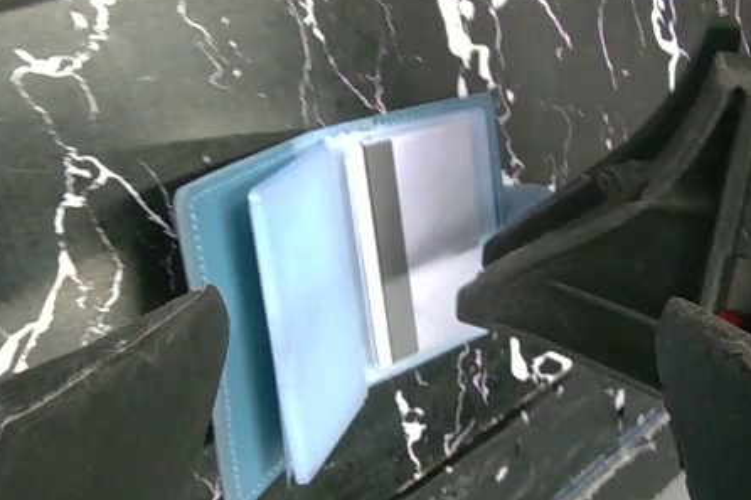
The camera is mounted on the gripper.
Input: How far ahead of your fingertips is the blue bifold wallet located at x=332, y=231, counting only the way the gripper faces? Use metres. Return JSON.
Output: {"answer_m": 0.071}
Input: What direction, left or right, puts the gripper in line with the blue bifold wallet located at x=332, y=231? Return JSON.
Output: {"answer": "left"}
